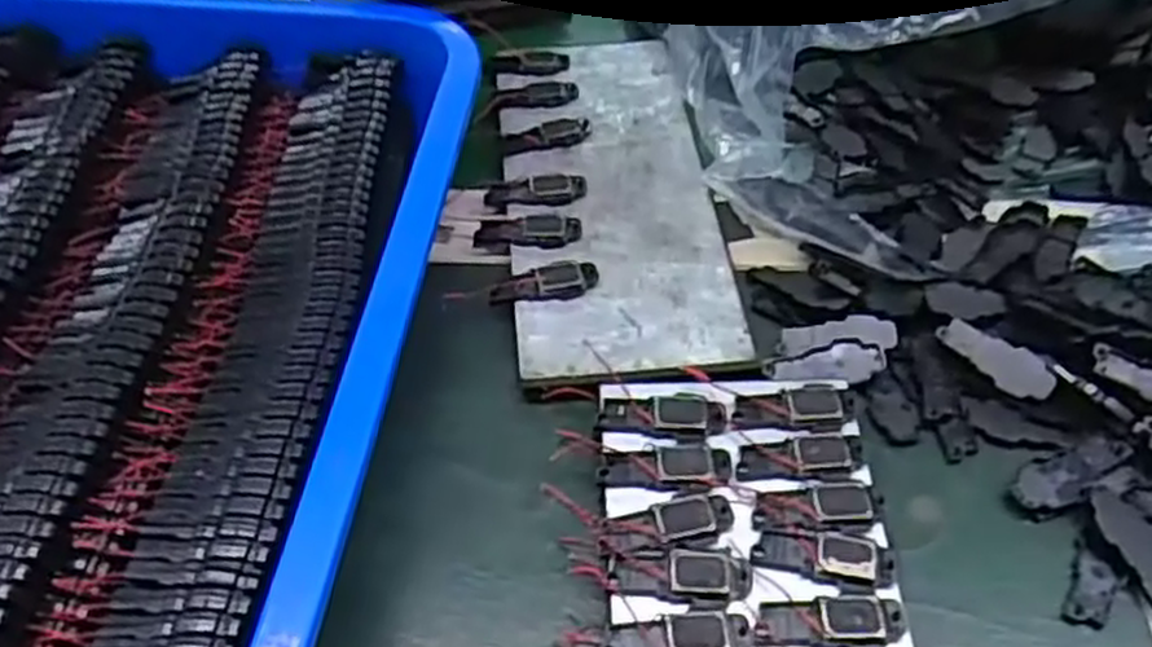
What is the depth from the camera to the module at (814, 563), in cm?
27.5
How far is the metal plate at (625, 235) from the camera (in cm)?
39.3
